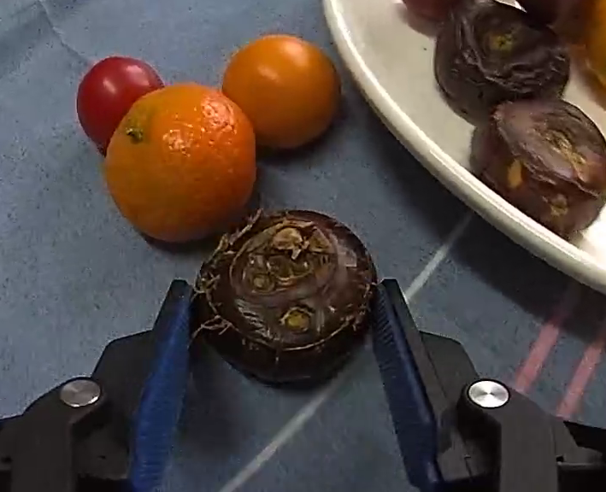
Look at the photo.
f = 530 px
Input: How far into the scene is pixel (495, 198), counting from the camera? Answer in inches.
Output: 4.3in
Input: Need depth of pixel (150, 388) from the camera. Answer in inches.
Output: 3.4in
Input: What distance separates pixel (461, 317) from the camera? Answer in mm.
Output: 133mm
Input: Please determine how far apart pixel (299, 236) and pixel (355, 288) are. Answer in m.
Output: 0.018m
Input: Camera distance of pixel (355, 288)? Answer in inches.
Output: 4.5in
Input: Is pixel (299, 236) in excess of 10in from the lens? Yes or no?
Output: no
